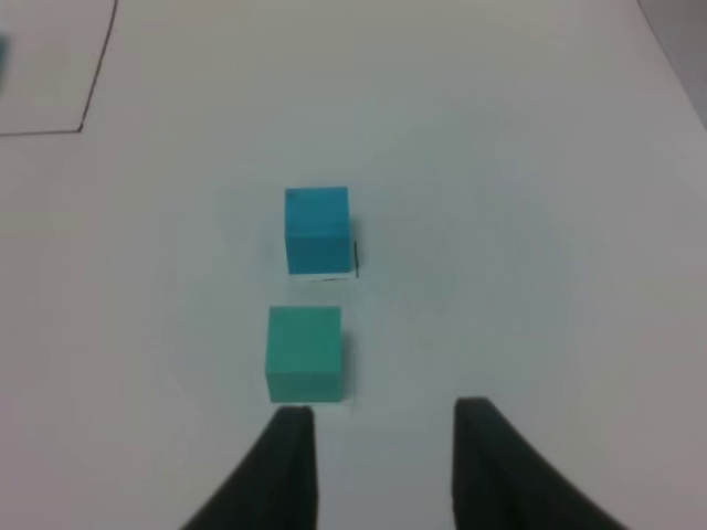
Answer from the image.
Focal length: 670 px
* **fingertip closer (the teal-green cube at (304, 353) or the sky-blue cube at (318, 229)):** The teal-green cube
